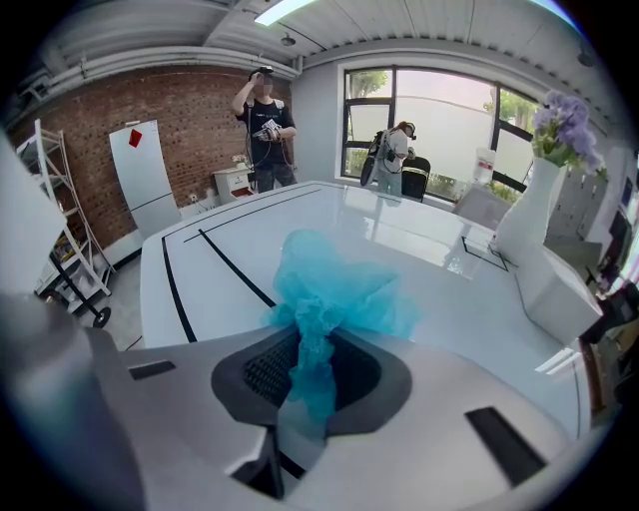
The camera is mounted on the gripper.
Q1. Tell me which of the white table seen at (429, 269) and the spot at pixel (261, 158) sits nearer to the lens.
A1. Comparing how far the white table seen at (429, 269) and the spot at pixel (261, 158) are from the camera, the nearer is the white table seen at (429, 269).

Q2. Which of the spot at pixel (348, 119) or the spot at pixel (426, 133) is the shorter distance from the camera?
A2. Comparing the spot at pixel (348, 119) with the spot at pixel (426, 133), the nearer to the camera is the spot at pixel (426, 133).

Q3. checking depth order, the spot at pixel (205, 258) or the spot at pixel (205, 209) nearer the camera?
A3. For the spot at pixel (205, 258) versus the spot at pixel (205, 209), closer to the camera is the spot at pixel (205, 258).

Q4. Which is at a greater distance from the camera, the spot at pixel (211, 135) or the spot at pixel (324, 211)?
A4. Of the two, the spot at pixel (211, 135) and the spot at pixel (324, 211), the farther is the spot at pixel (211, 135).

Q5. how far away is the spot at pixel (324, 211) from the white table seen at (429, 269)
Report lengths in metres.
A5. The distance of the white table seen at (429, 269) from the spot at pixel (324, 211) is about 0.23 meters.

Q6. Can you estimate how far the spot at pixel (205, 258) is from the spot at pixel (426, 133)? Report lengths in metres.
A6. The spot at pixel (426, 133) and the spot at pixel (205, 258) are 3.16 meters apart.

